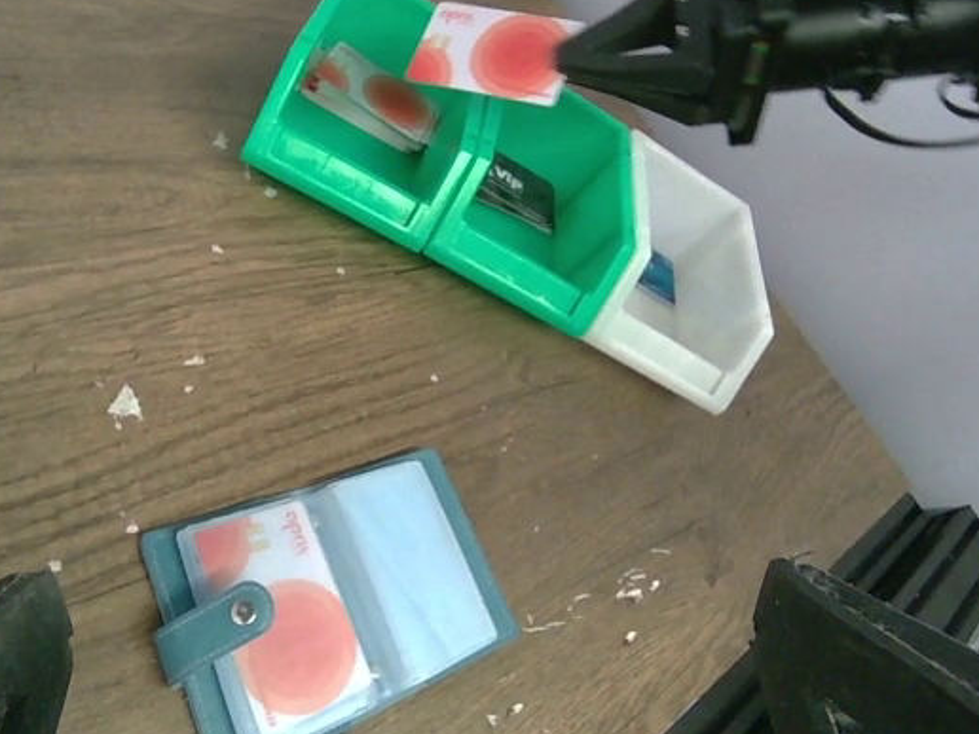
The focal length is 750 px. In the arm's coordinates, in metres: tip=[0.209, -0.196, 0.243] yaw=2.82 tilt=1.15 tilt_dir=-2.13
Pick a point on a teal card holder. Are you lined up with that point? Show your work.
Teal card holder: at (420, 590)
Going straight down, the gripper lands: below the picture
Offset right in the picture ≈ 0.122 m
Offset up in the picture ≈ 0.089 m
Picture right, in the arm's axes = (cos(yaw), sin(yaw)) = (cos(2.82), sin(2.82)) = (-0.949, 0.316)
Picture up, in the arm's axes = (-sin(yaw), cos(yaw)) = (-0.316, -0.949)
Move = offset right × picture right + offset up × picture up = 0.122 × (-0.949, 0.316) + 0.089 × (-0.316, -0.949) = (-0.144, -0.046) m
Goal = tip + move = (0.209, -0.196) + (-0.144, -0.046) = (0.065, -0.242) m
Distance to move = √((-0.144)² + (-0.046)²) = 0.151 m
Lined up (within 0.02 m)? 0.151 ≥ 0.02, so no
